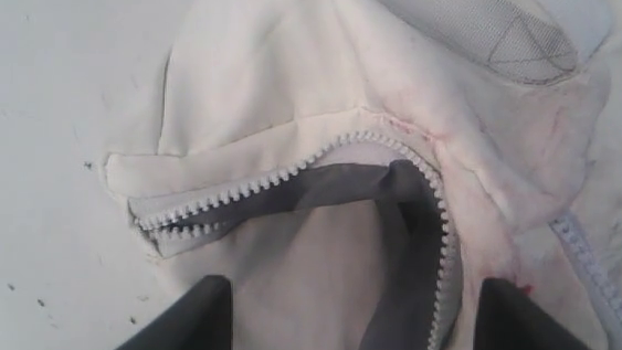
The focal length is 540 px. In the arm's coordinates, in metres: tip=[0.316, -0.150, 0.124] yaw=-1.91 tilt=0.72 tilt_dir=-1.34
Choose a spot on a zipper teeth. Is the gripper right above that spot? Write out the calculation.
Zipper teeth: at (156, 225)
Spot straight below the gripper: (214, 260)
Error right in the image: about -0.021 m
Error up in the image: about 0.014 m
Image right, in the arm's axes = (cos(yaw), sin(yaw)) = (cos(-1.91), sin(-1.91)) = (-0.333, -0.943)
Image up, in the arm's axes = (-sin(yaw), cos(yaw)) = (0.943, -0.333)
Move = error right * image right + error up * image up = -0.021 * (-0.333, -0.943) + 0.014 * (0.943, -0.333) = (0.020, 0.015) m
New position = tip + move = (0.316, -0.150) + (0.020, 0.015) = (0.336, -0.135) m
Distance to move = sqrt(0.020^2 + 0.015^2) = 0.025 m
Lined up (within 0.02 m)? 0.025 >= 0.02, so no
